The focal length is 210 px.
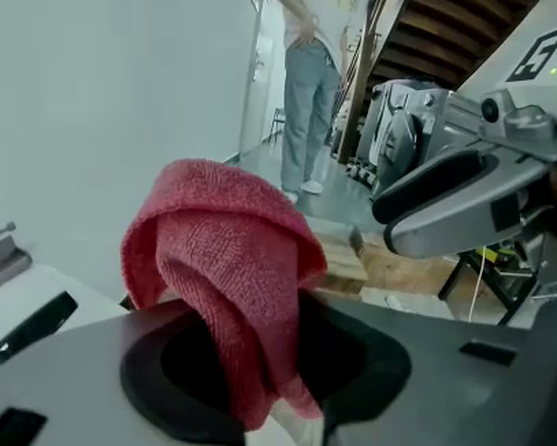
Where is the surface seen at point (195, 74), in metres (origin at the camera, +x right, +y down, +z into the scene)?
(-0.429, -0.763, 0.846)

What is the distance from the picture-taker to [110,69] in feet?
1.282

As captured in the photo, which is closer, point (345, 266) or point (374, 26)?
point (345, 266)

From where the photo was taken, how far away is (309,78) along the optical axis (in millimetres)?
919

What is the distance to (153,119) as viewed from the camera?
0.683 meters

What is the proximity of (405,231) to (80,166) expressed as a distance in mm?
728

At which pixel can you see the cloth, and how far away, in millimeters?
[227, 261], 66 millimeters

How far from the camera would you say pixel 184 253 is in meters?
0.064

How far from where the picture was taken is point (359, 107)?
2.512 meters

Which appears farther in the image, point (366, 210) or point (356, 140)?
point (356, 140)

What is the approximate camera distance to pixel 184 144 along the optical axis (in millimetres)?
972

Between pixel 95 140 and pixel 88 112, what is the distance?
8.7 centimetres

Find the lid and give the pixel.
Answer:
[4,331]

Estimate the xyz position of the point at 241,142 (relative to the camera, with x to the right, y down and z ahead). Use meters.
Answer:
(-0.379, -0.823, 1.995)

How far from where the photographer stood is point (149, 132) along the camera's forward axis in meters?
0.684

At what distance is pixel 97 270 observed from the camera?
0.586m

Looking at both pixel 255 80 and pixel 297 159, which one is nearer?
pixel 297 159

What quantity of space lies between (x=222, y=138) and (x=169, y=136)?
72.1cm

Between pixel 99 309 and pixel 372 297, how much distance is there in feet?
4.224
